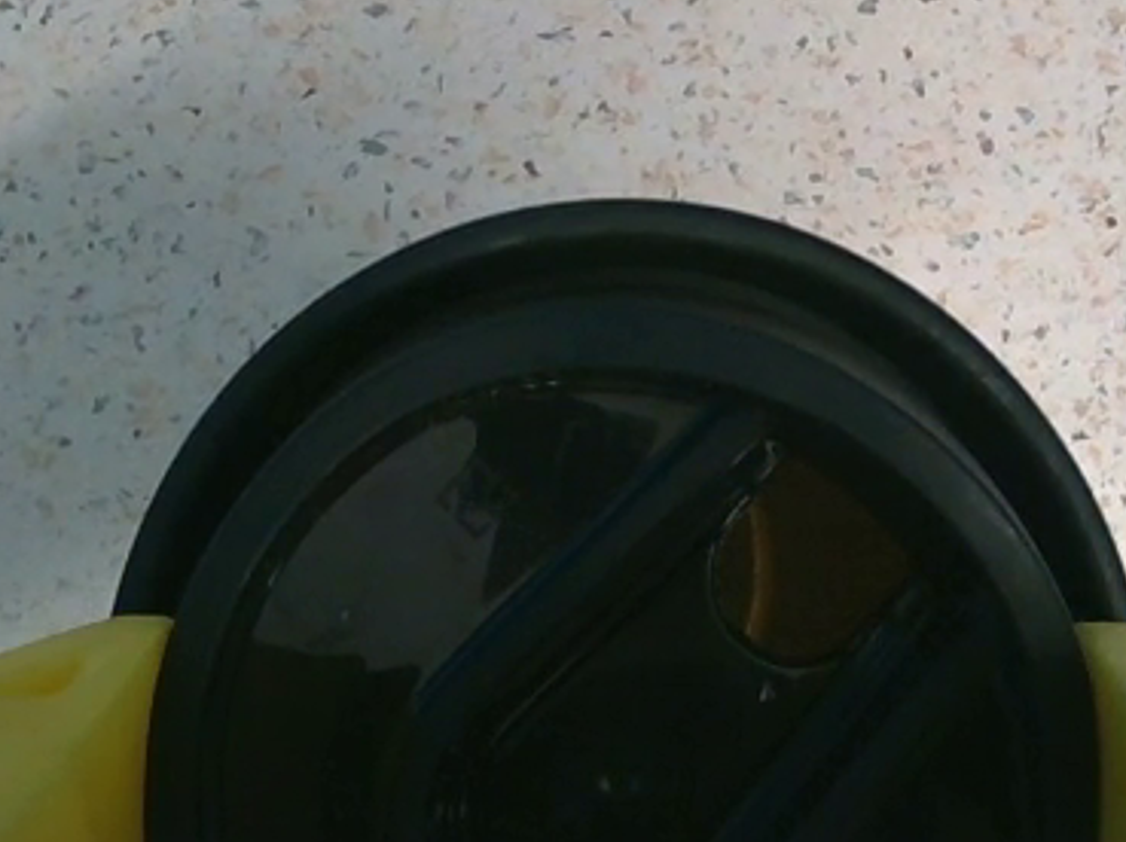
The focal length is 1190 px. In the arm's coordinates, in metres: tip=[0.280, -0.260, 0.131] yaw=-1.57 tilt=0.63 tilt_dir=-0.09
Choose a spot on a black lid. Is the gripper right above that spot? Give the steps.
Black lid: pixel (620, 645)
Where the gripper would land: (620, 690)
Offset right in the picture ~ 0.000 m
Offset up in the picture ~ 0.005 m
Picture right, in the arm's axes = (cos(yaw), sin(yaw)) = (cos(-1.57), sin(-1.57)) = (0.001, -1.000)
Picture up, in the arm's axes = (-sin(yaw), cos(yaw)) = (1.000, 0.001)
Move = offset right * picture right + offset up * picture up = 0.000 * (0.001, -1.000) + 0.005 * (1.000, 0.001) = (0.005, 0.000) m
Target = tip + move = (0.280, -0.260) + (0.005, 0.000) = (0.285, -0.260) m
Length of the move = sqrt(0.005**2 + 0.000**2) = 0.005 m
Lined up (within 0.02 m)? 0.005 < 0.02, so yes
